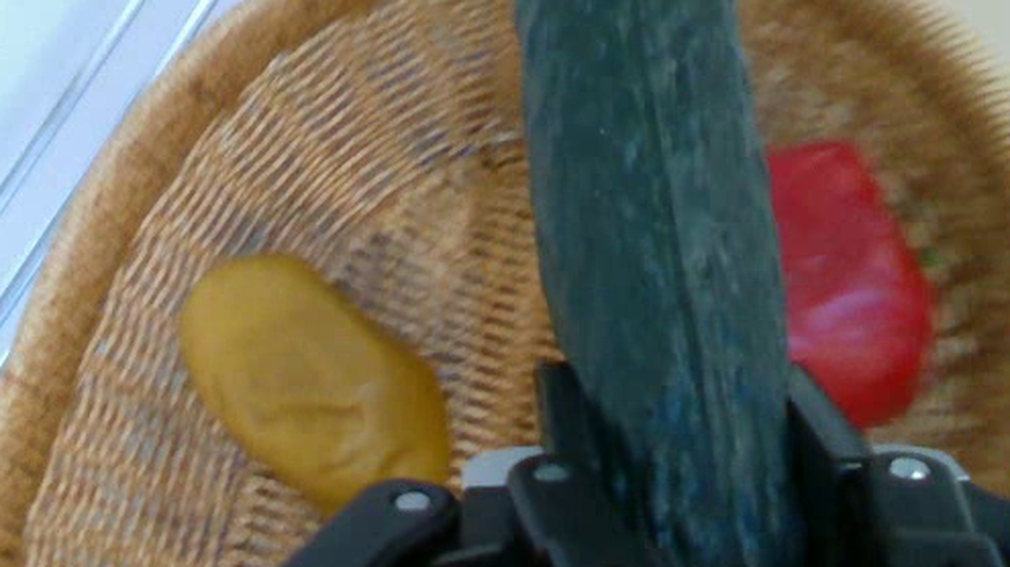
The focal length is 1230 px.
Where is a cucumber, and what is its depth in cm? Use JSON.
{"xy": [655, 227], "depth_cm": 15.3}
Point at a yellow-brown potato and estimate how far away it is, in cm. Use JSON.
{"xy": [315, 386], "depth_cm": 31.9}
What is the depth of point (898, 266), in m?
0.282
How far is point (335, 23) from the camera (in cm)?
35.9
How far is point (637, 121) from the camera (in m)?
0.156
